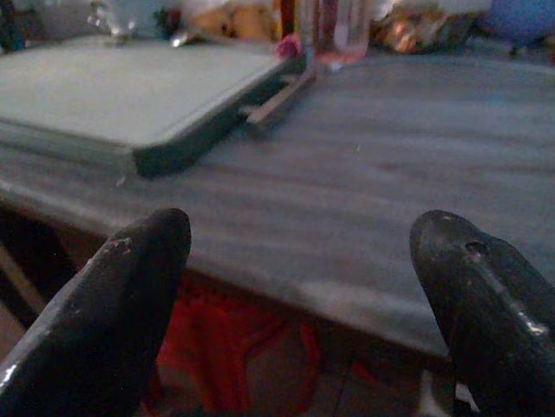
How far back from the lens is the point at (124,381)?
It's roughly 6.3 cm from the lens.
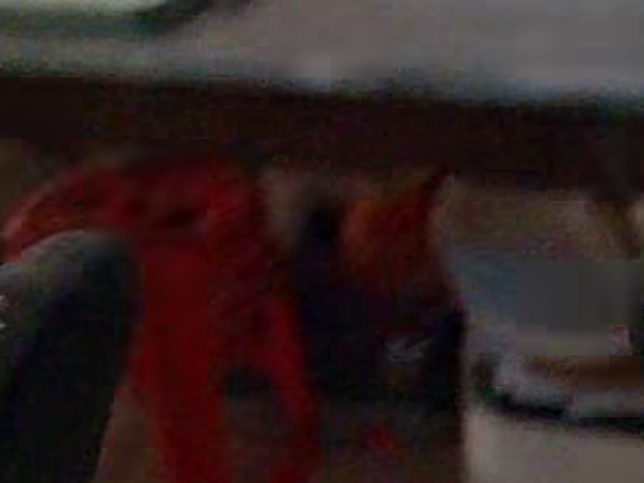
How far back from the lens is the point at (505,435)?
It's roughly 93.4 cm from the lens.
